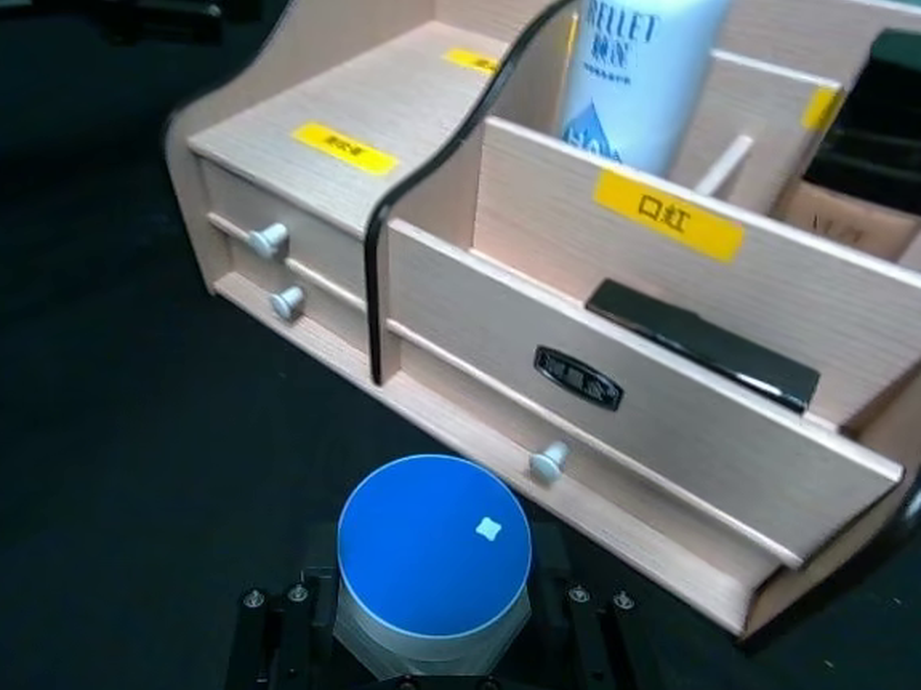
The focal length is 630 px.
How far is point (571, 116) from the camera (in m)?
0.22
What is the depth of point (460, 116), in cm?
27.9
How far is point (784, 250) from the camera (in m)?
0.19
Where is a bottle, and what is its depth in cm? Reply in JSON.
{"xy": [652, 20], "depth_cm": 18.3}
